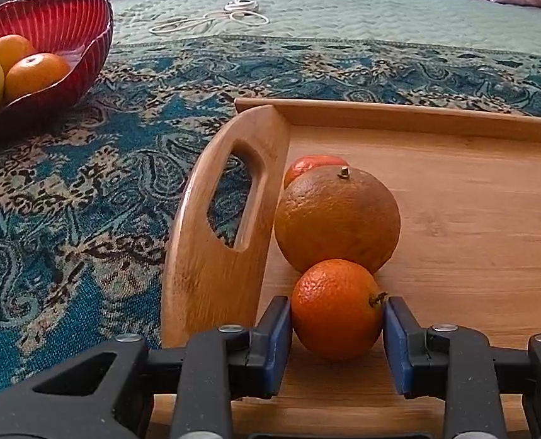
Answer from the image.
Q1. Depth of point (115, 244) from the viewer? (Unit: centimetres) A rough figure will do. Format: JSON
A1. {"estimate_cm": 23}

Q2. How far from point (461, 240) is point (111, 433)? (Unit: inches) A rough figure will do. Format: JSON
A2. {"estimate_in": 8}

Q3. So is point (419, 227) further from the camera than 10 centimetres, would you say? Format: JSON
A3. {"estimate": true}

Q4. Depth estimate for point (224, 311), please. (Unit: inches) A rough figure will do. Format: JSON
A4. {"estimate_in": 7}

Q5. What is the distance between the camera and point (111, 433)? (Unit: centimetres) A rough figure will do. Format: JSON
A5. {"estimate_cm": 6}

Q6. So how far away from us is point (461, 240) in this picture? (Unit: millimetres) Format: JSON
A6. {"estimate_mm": 223}

